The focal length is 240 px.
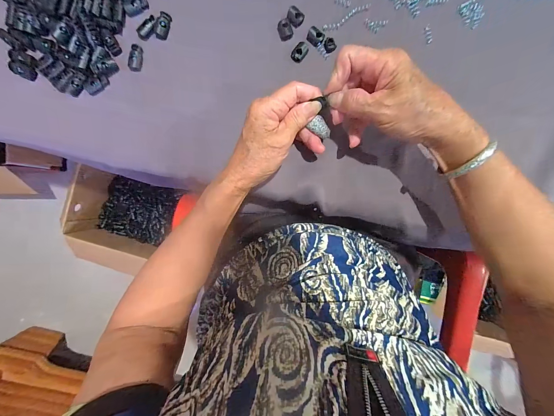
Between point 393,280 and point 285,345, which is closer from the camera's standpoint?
point 285,345

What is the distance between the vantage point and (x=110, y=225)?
77.2 cm

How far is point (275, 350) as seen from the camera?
0.187m

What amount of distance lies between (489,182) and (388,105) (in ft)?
0.390

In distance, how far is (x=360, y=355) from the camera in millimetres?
196

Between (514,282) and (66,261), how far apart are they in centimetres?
174.0

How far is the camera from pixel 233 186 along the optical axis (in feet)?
0.844

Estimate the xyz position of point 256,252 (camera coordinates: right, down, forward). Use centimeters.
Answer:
(-2.8, 6.3, 33.9)

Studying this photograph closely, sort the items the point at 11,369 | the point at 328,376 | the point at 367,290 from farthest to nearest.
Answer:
1. the point at 11,369
2. the point at 367,290
3. the point at 328,376

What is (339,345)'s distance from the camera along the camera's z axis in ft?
0.652

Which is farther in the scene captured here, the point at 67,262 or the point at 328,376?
the point at 67,262

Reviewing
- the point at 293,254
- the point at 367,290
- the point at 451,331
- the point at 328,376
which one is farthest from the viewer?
the point at 451,331

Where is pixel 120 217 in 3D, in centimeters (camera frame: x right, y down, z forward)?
(-49.5, 3.1, 76.9)

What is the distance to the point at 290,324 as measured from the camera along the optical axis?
0.212 m

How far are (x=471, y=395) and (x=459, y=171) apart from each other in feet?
0.601

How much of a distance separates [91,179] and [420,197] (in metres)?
0.807

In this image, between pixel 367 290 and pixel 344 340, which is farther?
pixel 367 290

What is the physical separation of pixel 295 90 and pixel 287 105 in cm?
1.7

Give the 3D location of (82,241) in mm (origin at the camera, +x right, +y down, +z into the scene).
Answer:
(-572, 98, 713)

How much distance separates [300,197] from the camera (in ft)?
1.008

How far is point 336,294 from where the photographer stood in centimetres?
25.6

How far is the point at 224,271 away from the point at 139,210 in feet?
1.826

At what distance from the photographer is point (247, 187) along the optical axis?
264 mm
